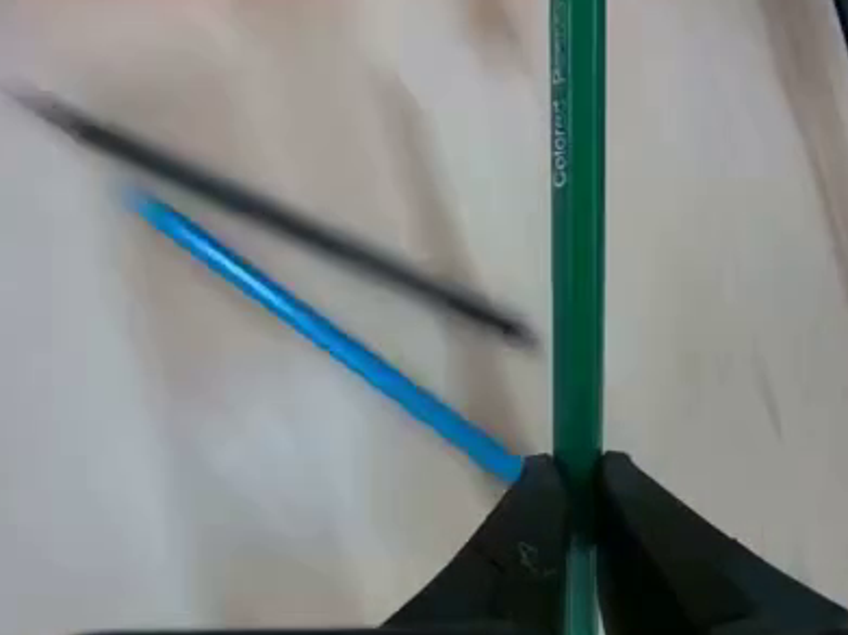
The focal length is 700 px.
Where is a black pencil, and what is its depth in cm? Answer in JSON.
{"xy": [276, 219], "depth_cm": 21.2}
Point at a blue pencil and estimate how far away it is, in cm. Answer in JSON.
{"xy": [319, 339], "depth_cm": 20.9}
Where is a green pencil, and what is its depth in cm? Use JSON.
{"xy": [573, 230], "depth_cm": 9.7}
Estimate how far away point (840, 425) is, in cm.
21.1
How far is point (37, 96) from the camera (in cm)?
21.5
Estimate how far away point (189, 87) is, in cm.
21.5
